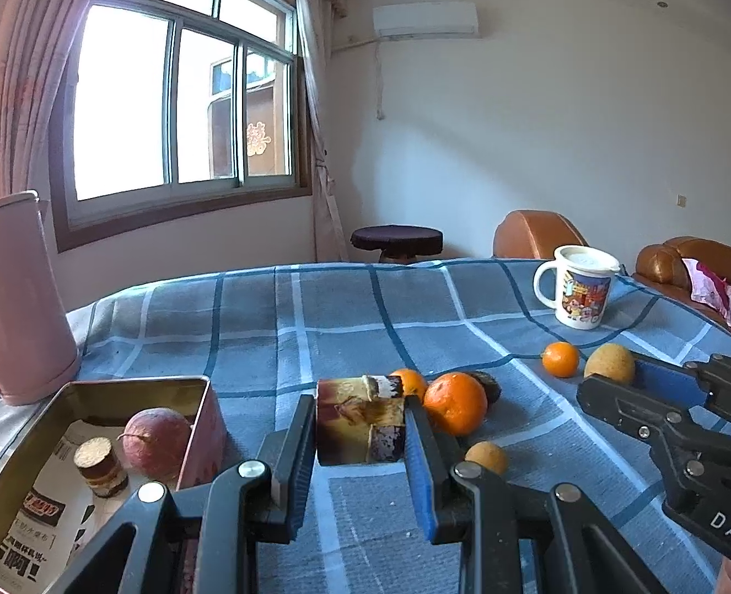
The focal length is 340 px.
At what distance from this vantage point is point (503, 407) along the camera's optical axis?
26.1 centimetres

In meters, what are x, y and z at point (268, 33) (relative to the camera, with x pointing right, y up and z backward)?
(-0.671, 1.914, -1.825)

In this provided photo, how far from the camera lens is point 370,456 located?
0.10 m

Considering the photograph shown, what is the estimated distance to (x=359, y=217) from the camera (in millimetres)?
2723

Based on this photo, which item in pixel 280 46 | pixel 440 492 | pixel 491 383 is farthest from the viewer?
pixel 280 46

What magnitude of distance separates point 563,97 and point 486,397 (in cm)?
270.4

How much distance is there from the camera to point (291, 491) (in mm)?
70

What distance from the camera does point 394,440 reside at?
0.10 metres

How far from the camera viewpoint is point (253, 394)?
0.939ft

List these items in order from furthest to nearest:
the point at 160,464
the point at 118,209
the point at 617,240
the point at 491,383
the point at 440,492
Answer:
the point at 617,240 > the point at 118,209 > the point at 491,383 > the point at 160,464 > the point at 440,492

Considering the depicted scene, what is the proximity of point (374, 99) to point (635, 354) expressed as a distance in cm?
274.1

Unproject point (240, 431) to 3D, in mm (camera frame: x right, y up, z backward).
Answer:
(-98, -105, -238)

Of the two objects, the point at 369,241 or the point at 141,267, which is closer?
the point at 141,267

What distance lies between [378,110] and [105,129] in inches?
79.11

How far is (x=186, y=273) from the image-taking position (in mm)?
1370

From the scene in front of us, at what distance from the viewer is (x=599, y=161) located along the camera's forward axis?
1.98 m

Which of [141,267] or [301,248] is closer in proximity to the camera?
[141,267]

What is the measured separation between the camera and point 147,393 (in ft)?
0.72

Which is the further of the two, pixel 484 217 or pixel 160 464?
pixel 484 217

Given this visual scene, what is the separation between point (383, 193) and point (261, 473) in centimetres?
268.4

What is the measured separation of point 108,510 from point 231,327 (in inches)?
10.29

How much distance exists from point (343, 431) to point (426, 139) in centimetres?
262.9

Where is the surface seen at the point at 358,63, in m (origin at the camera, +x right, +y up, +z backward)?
(-0.045, 1.893, -2.273)
